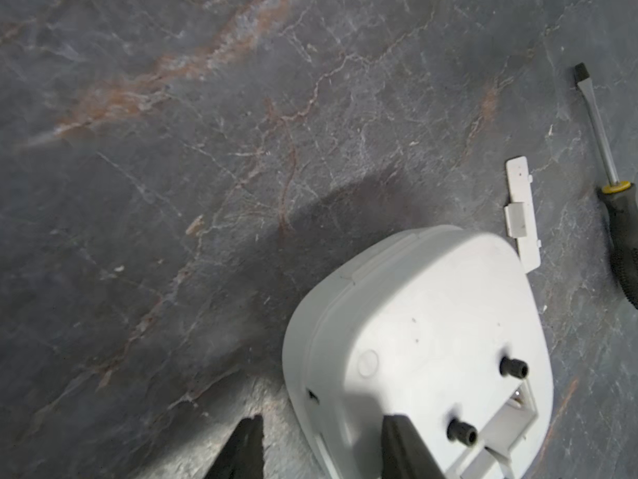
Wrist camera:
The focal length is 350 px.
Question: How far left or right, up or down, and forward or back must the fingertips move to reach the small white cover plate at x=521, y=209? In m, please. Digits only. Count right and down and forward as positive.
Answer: 0.104, -0.022, 0.103

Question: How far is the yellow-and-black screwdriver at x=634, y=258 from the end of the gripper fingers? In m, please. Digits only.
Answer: 0.240

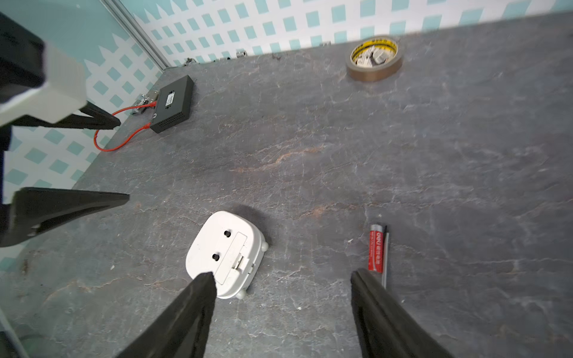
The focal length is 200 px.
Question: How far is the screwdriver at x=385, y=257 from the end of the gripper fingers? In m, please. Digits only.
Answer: 0.181

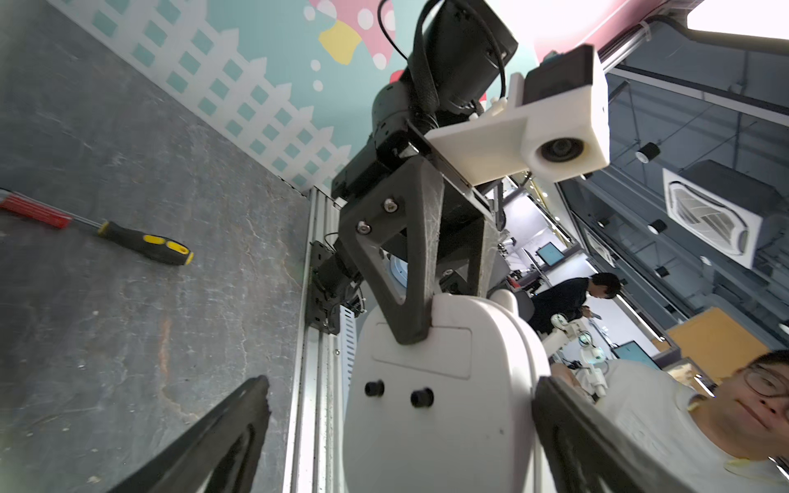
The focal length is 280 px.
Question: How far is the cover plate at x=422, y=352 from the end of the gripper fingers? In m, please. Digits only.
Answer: 0.025

